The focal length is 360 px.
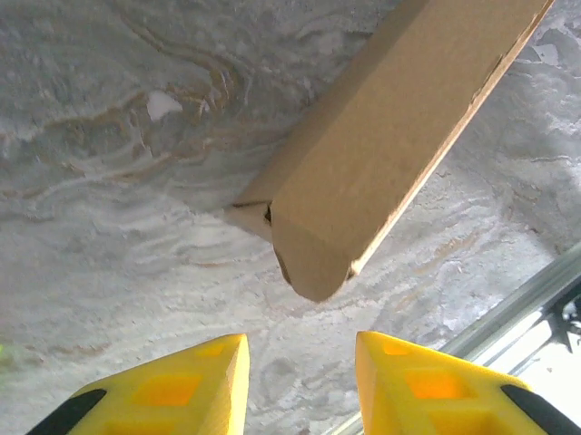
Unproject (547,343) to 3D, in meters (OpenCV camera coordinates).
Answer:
(0.280, 0.140, 0.390)

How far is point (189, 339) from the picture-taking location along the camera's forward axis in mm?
254

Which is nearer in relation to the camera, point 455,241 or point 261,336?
point 261,336

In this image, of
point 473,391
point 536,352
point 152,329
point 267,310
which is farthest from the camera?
point 536,352

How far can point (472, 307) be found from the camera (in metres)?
0.344

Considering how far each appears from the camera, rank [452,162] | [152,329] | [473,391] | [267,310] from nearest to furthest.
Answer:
[473,391], [152,329], [267,310], [452,162]

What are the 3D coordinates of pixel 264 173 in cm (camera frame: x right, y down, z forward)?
(-2.1, -3.1, 24.6)

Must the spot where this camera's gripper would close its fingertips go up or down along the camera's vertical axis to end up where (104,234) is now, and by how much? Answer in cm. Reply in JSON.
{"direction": "up", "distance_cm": 2.5}

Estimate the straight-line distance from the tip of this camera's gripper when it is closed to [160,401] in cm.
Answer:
3.6

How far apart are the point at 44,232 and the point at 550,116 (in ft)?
1.472

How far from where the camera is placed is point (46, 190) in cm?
21.6

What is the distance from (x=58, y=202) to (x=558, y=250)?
0.462 metres

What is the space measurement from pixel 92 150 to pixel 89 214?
40 mm

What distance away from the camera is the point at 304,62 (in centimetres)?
26.3

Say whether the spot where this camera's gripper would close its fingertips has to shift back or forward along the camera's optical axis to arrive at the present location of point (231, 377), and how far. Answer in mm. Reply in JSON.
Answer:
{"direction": "back", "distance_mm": 19}

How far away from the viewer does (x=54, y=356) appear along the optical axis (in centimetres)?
22.6

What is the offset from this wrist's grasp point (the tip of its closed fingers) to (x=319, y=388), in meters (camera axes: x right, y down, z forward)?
(0.019, 0.107, 0.202)

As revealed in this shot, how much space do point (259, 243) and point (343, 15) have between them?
0.185 metres

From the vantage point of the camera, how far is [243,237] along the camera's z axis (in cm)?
26.1

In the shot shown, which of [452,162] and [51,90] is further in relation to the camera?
[452,162]

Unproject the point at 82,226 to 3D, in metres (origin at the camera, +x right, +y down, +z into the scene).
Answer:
(-0.135, 0.005, 0.224)

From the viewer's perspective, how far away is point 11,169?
0.685 ft

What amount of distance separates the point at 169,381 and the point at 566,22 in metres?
0.464

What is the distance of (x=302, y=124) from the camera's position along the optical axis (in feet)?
0.875

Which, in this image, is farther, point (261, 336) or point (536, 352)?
point (536, 352)

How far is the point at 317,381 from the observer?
294 millimetres

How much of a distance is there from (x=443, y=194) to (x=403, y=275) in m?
0.082
